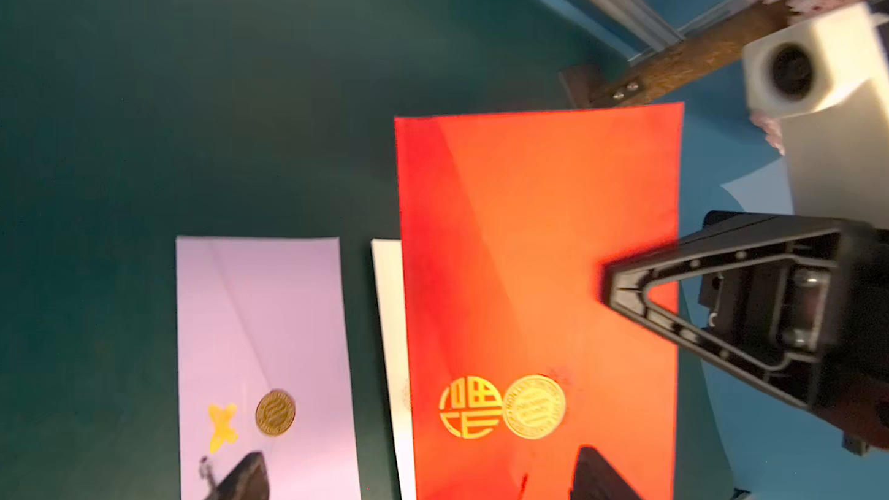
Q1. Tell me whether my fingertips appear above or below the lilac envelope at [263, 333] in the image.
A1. below

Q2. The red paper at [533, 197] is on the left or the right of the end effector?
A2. right

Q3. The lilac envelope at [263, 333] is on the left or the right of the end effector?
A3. left

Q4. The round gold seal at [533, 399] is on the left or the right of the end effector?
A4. right

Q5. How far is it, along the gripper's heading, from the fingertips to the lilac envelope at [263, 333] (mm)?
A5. about 152 mm

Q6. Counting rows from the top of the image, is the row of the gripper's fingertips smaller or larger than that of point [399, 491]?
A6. smaller

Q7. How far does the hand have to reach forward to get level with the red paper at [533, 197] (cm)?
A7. about 7.3 cm

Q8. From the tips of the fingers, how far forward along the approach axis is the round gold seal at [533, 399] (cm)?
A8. about 4.7 cm

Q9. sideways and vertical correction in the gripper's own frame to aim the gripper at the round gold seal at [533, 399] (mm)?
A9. right by 42 mm, then down by 36 mm

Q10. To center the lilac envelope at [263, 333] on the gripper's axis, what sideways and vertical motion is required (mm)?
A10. left by 104 mm, then down by 96 mm

